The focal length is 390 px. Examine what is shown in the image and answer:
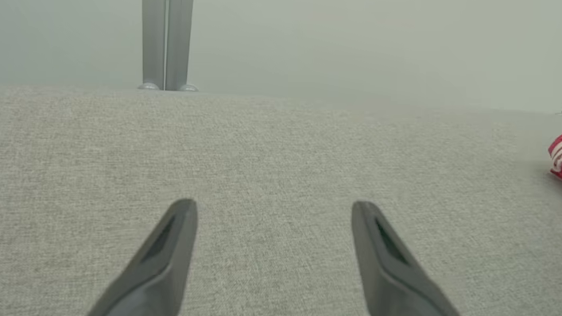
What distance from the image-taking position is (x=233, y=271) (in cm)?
18.4

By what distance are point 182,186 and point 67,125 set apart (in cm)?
10.4

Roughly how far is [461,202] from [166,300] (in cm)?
25.7

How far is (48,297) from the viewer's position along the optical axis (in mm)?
151

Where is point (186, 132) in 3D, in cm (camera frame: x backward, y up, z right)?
(-28.7, 1.9, -7.0)

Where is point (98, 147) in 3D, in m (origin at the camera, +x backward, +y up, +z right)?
(-0.248, 0.007, -0.119)

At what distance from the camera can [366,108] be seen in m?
0.416

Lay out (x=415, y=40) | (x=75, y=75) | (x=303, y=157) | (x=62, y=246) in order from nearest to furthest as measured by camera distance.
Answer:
(x=62, y=246), (x=303, y=157), (x=75, y=75), (x=415, y=40)

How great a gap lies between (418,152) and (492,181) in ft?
0.205

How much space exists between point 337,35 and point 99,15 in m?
0.390

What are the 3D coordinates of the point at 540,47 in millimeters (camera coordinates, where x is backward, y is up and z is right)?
(-876, 240, 562)

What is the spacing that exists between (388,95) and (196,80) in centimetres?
38.5

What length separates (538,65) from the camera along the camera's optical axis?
903 millimetres

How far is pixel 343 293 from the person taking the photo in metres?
0.188

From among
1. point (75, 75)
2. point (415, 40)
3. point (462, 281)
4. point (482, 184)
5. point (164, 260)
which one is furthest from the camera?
point (415, 40)

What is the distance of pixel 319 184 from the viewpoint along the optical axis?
26.2 cm

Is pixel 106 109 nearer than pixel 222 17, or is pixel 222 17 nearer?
pixel 106 109

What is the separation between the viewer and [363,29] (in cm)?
71.9

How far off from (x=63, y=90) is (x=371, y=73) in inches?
23.09

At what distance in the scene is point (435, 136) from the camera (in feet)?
1.251

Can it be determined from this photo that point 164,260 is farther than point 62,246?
No

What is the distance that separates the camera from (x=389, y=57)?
76.8 centimetres

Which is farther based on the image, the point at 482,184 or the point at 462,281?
the point at 482,184
